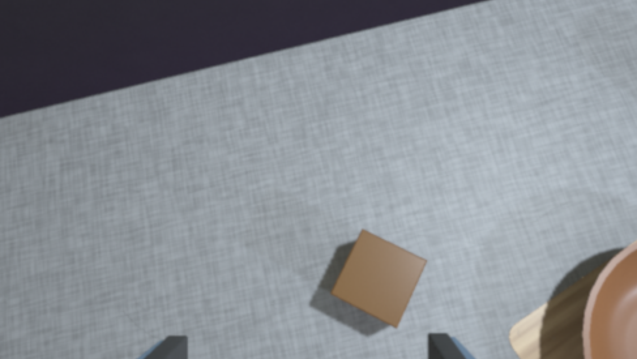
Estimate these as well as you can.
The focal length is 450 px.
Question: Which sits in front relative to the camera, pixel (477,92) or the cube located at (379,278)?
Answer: the cube located at (379,278)

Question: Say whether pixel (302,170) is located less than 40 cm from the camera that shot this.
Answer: yes

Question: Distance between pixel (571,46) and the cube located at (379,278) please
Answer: ~20.2 cm

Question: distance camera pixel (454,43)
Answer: ~29.6 cm

